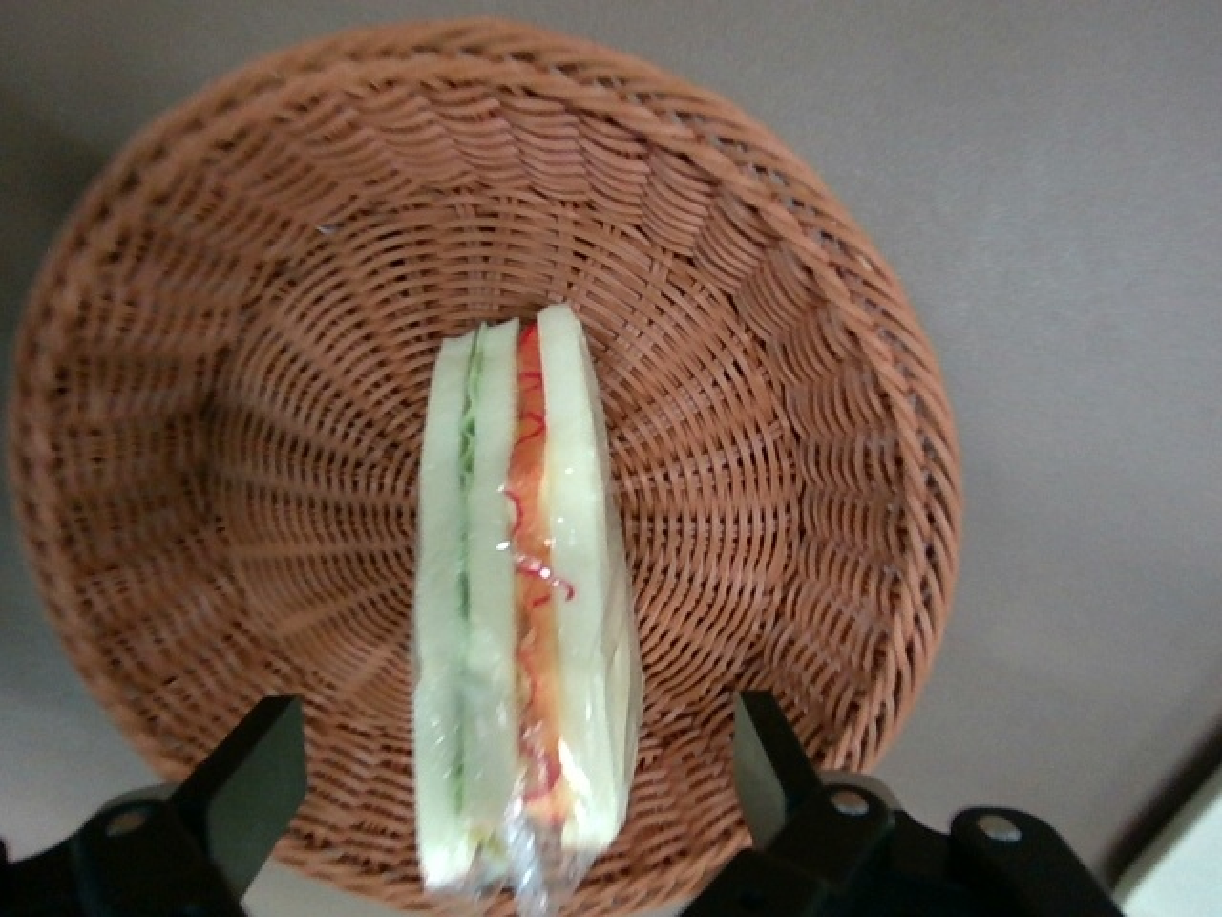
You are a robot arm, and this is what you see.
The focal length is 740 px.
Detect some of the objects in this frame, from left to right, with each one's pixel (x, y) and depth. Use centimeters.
brown wicker basket: [226, 350], 25.9 cm
wrapped sandwich: [527, 711], 17.1 cm

